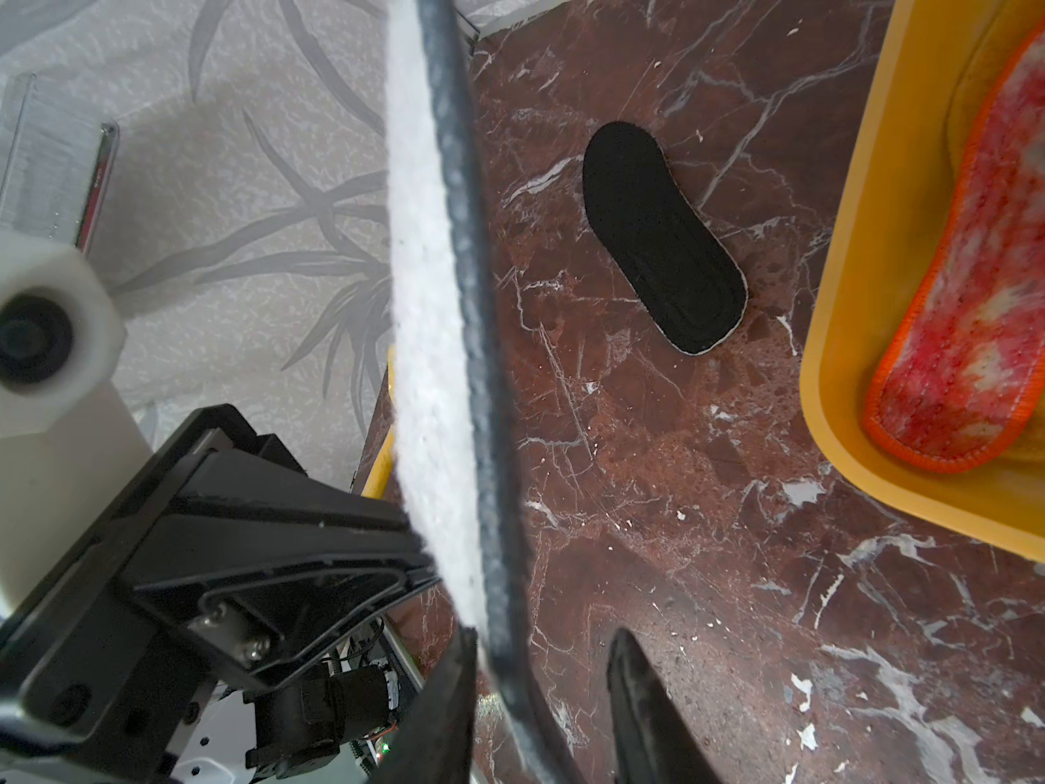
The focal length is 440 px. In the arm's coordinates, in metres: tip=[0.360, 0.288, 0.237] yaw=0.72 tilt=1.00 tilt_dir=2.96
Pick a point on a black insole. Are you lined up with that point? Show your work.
Black insole: pixel (684, 276)
Where the gripper would land if lowered straight down: (812, 568)
Gap right in the image ~ -0.055 m
Gap up in the image ~ 0.186 m
Image right, in the arm's axes = (cos(yaw), sin(yaw)) = (cos(0.72), sin(0.72)) = (0.752, 0.659)
Image up, in the arm's axes = (-sin(yaw), cos(yaw)) = (-0.659, 0.752)
Move = gap right * image right + gap up * image up = -0.055 * (0.752, 0.659) + 0.186 * (-0.659, 0.752) = (-0.164, 0.104) m
New position = tip + move = (0.360, 0.288) + (-0.164, 0.104) = (0.196, 0.392) m
Distance to move = sqrt((-0.164)**2 + 0.104**2) = 0.194 m
Lined up (within 0.02 m)? 0.194 >= 0.02, so no
